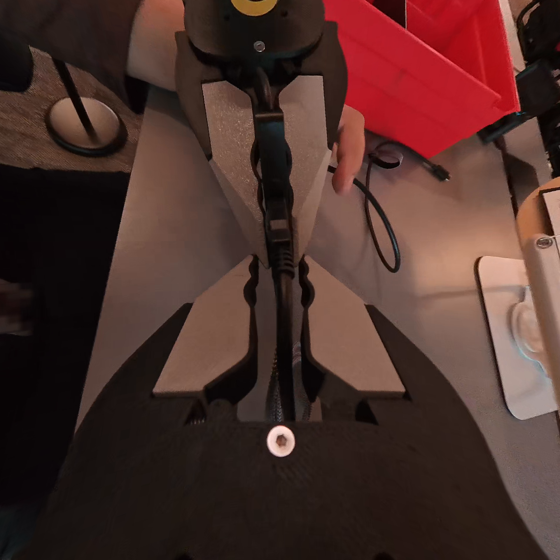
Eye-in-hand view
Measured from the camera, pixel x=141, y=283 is 18.6 cm away.
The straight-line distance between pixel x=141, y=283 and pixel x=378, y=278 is 24.3 cm.
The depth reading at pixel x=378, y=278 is 27.6 cm.
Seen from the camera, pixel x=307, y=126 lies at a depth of 12.4 cm.
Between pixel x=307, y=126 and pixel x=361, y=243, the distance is 17.8 cm.
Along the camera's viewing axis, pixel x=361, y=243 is 27.8 cm out.
